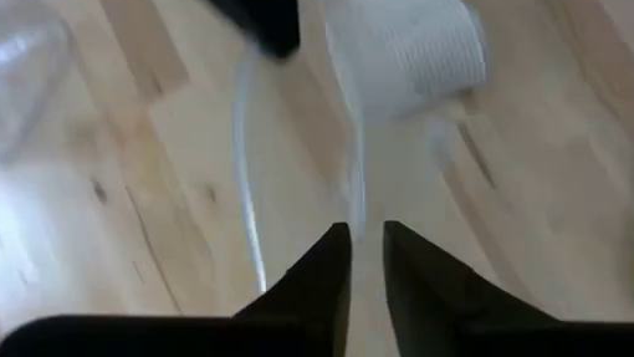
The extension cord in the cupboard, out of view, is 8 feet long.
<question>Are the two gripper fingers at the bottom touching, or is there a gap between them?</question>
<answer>There is a narrow gap between the fingers.</answer>
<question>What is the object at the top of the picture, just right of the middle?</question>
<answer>It is a white roll with a finely ridged surface.</answer>
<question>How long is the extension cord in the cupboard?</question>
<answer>The extension cord is 8 feet long.</answer>
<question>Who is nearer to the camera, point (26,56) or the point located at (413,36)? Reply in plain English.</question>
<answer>The point located at (413,36) is closer.</answer>
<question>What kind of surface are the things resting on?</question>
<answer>They are on a light brown wooden surface.</answer>
